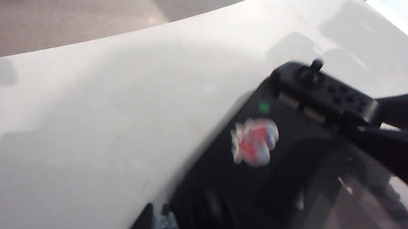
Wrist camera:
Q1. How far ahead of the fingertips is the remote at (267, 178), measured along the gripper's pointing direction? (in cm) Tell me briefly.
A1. 12.5 cm.

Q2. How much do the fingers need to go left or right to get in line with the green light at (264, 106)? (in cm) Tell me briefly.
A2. From here, 7.9 cm to the right.

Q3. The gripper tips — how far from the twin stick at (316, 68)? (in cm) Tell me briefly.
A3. 27.3 cm away.

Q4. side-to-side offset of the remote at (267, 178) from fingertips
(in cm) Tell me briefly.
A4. Close to 7.2 cm to the right.

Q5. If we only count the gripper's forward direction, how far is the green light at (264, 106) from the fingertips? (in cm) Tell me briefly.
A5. Approx. 19.0 cm.

